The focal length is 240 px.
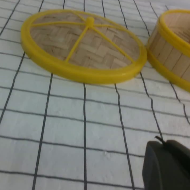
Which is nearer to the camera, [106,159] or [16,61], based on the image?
[106,159]

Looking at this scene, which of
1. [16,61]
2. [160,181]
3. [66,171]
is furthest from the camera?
[16,61]

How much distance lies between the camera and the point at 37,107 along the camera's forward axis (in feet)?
0.933

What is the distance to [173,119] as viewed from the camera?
0.335 metres

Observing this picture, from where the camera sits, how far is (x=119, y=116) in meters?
0.310

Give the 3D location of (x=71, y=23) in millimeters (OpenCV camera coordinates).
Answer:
(-39, -120, 402)

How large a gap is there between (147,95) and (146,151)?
0.252 m

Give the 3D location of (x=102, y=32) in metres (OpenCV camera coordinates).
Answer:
(0.012, -0.106, 0.411)

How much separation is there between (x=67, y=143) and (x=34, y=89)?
0.303 ft

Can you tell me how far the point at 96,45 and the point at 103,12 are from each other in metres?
0.226

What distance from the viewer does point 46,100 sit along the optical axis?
29.7 cm

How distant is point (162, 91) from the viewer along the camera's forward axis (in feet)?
1.252

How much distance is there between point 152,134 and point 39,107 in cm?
14.0

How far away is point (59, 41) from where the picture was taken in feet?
1.215

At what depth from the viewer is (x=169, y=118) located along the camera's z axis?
33.4 centimetres

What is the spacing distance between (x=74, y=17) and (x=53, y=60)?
131 mm

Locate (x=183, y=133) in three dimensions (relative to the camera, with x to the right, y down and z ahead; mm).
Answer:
(110, 49, 319)

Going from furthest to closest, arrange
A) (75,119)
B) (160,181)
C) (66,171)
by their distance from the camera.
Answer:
(75,119)
(66,171)
(160,181)

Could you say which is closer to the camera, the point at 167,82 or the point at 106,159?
the point at 106,159

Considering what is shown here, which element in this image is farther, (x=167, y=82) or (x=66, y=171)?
(x=167, y=82)

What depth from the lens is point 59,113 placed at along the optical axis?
0.286 meters

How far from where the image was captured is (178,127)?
1.069 ft

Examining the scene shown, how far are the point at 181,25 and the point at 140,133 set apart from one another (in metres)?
0.321
